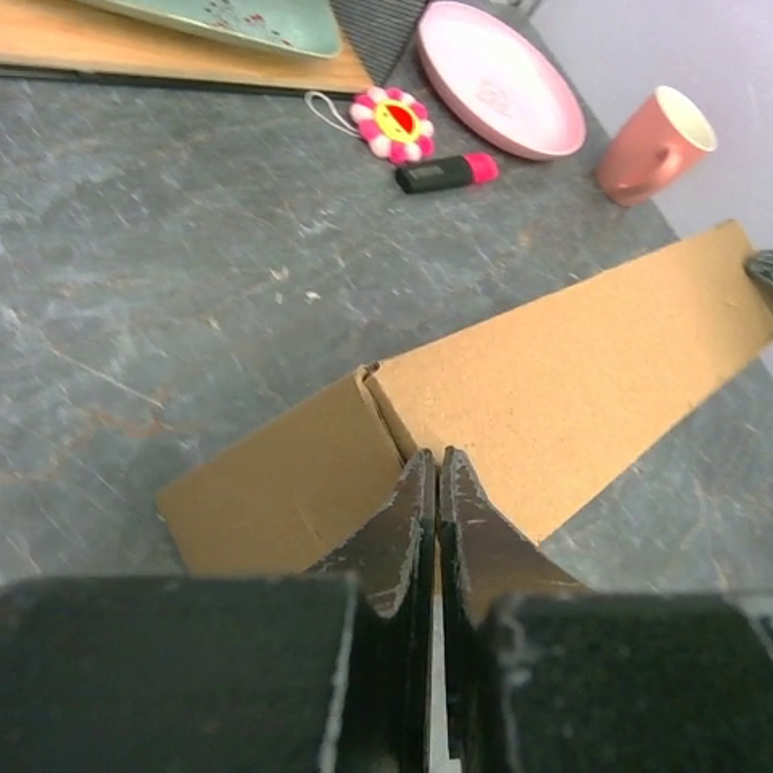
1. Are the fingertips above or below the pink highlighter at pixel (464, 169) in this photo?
In the photo, the fingertips are below the pink highlighter at pixel (464, 169).
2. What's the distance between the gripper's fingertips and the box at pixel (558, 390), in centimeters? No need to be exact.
The box at pixel (558, 390) is 6 cm away.
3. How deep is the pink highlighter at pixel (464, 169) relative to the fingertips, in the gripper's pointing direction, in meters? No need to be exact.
Estimated 0.40 m.
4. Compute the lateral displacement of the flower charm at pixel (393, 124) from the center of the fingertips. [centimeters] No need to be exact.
I'd say 4 cm left.
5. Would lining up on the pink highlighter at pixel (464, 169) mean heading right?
Yes.
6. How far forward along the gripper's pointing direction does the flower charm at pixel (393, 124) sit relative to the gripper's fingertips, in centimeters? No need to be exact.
Around 40 cm to go.
